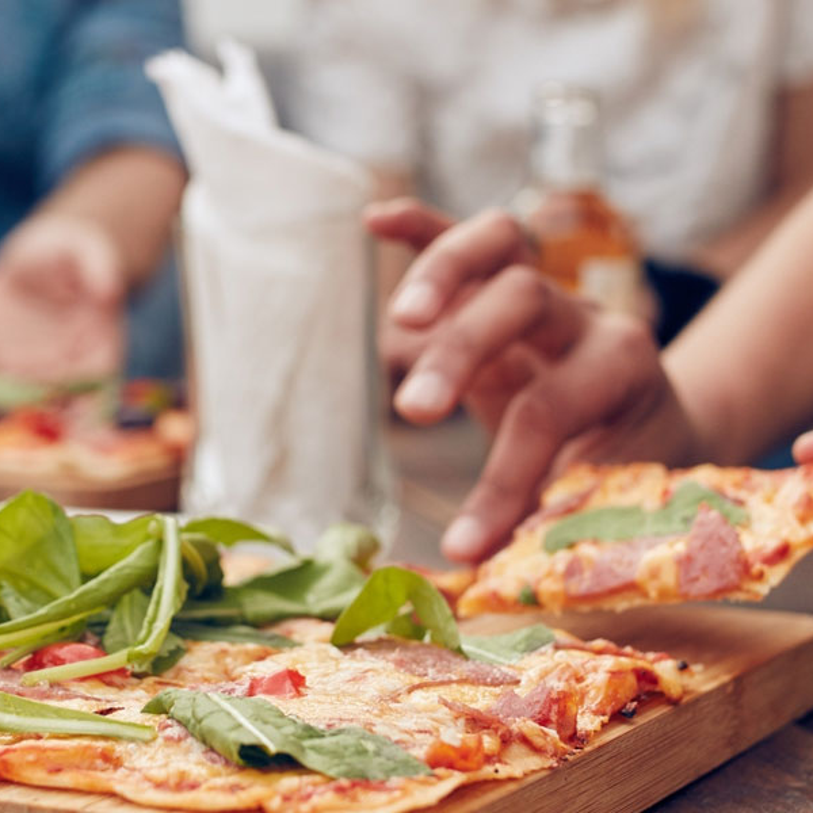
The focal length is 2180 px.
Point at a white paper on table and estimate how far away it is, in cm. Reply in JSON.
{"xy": [275, 308], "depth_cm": 83.3}
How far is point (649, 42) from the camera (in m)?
1.851
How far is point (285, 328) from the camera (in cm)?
83.6
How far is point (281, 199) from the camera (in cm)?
82.3
